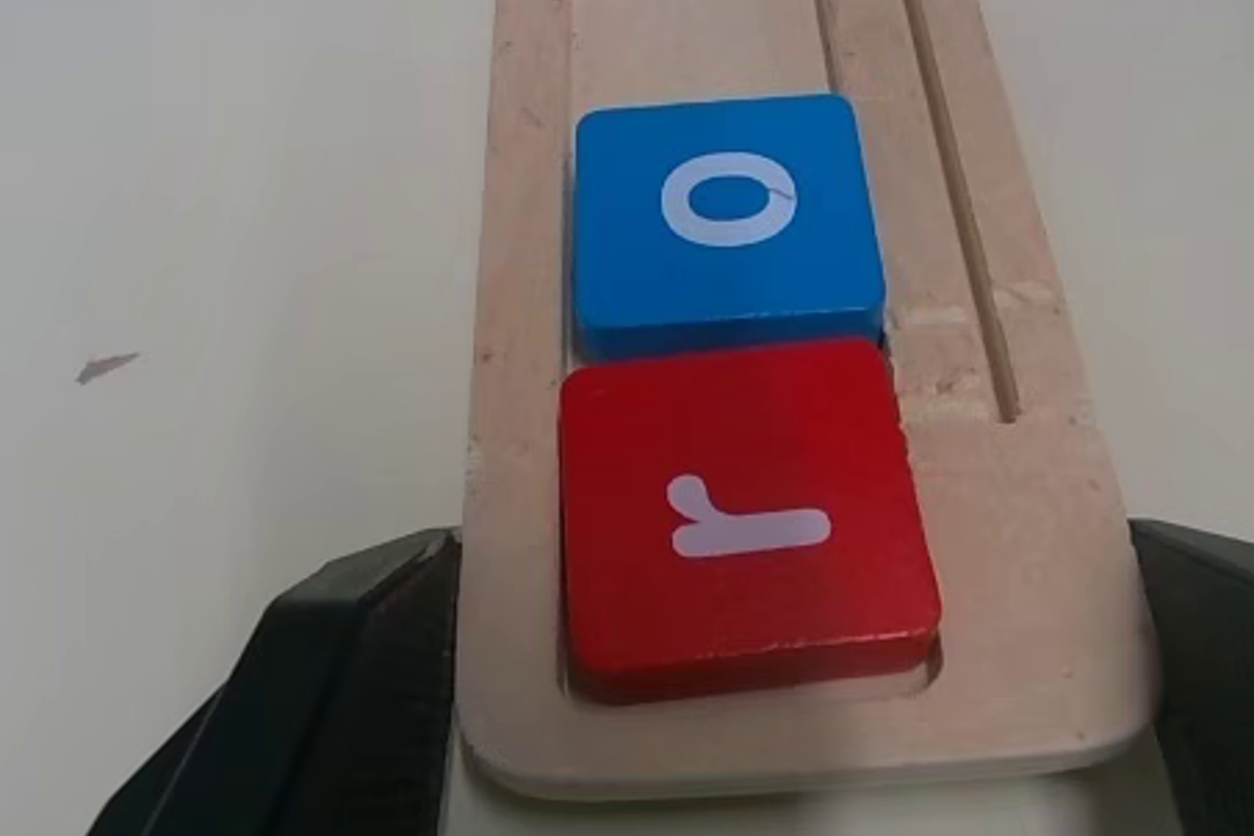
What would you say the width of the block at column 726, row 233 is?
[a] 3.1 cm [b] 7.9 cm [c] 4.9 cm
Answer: a
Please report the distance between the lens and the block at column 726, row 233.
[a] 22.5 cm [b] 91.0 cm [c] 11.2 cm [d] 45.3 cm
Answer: c
